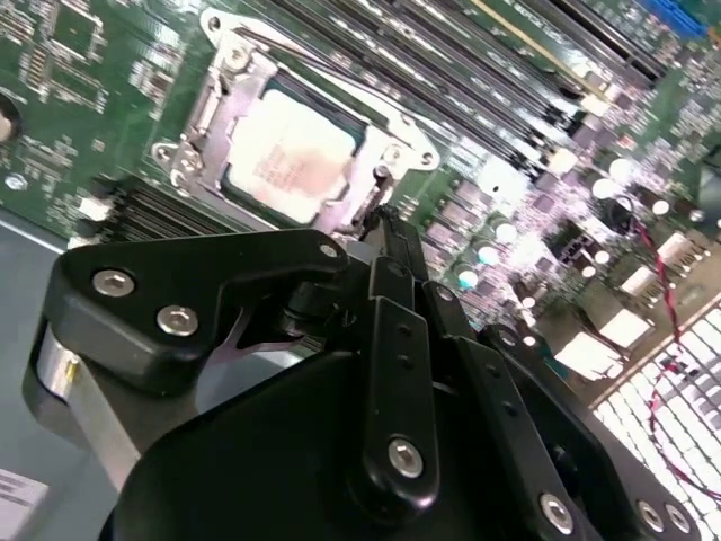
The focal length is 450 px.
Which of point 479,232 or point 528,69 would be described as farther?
point 479,232

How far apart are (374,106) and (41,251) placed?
0.161 m

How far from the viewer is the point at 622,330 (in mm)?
186

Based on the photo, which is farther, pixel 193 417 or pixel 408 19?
pixel 408 19

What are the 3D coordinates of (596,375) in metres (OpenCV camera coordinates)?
(0.105, 0.048, 0.195)

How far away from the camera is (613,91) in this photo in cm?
16.7

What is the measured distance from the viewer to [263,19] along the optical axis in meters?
0.161

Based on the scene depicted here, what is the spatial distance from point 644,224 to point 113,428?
0.682 feet

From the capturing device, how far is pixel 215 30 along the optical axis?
16.4 centimetres

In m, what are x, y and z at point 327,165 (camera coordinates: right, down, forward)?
(-0.013, -0.041, 0.180)

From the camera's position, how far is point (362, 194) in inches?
7.33

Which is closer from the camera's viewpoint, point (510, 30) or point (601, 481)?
point (601, 481)

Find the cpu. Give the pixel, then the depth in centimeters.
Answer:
(290, 151), 17.7 centimeters

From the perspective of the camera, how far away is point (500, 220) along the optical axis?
0.192 meters

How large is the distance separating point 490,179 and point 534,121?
0.028 m

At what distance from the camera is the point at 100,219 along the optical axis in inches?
7.26

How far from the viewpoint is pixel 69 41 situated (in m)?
0.169

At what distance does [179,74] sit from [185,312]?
0.134 meters
